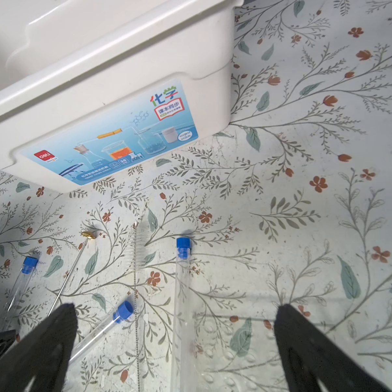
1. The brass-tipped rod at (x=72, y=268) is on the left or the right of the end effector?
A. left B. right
A
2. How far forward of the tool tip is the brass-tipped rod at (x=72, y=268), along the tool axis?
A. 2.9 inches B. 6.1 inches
B
